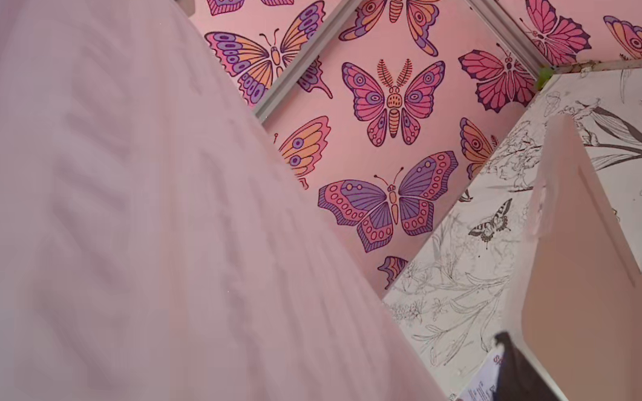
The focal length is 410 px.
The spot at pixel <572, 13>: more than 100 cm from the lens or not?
No.
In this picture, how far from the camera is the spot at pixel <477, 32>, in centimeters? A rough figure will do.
78 cm.
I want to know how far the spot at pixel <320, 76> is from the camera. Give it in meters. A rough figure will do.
0.78 m.
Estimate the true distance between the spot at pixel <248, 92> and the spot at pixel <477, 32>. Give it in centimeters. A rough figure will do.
48 cm.
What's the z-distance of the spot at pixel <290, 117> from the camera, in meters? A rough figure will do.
0.79 m.
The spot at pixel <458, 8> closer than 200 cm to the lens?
Yes.
